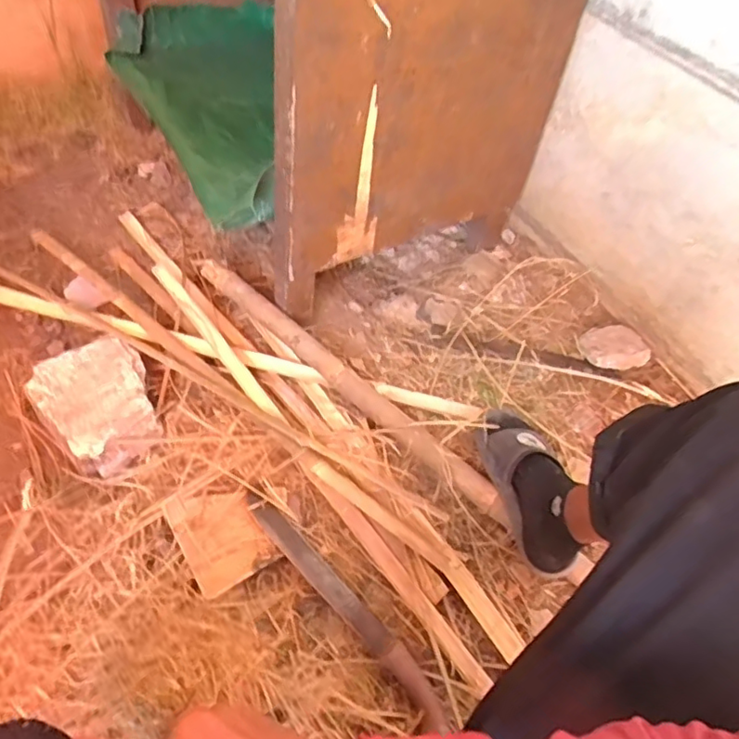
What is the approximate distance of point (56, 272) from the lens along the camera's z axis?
3.798ft

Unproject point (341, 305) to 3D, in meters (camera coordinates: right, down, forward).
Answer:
(-0.055, -0.123, 1.169)

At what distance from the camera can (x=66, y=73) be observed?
4.991 feet

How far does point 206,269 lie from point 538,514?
2.242 feet

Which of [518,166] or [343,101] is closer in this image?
[343,101]

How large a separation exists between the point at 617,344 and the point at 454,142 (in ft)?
1.52

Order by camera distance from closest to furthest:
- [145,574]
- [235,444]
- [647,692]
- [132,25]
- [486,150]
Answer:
[647,692], [145,574], [235,444], [486,150], [132,25]

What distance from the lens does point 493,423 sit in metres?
0.92

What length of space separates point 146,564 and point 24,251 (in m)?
0.72

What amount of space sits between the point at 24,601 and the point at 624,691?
2.415 feet

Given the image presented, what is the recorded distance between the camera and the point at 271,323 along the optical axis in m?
1.01

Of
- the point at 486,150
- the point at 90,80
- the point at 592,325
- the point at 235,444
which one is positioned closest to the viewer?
the point at 235,444

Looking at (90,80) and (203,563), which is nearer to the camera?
(203,563)

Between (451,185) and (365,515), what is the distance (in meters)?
0.59

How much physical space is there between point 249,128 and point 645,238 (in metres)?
0.73

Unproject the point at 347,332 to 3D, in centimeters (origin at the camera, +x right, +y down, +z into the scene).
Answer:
(-4.0, -6.7, 109.5)

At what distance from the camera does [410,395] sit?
39.01 inches

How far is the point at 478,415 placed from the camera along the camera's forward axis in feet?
3.16

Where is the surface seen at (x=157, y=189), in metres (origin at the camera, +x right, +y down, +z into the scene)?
(-0.465, -0.394, 1.323)

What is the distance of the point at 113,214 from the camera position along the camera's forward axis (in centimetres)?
127.2

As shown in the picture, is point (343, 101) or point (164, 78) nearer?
point (343, 101)

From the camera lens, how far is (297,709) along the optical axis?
711mm

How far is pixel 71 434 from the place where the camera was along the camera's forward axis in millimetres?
870
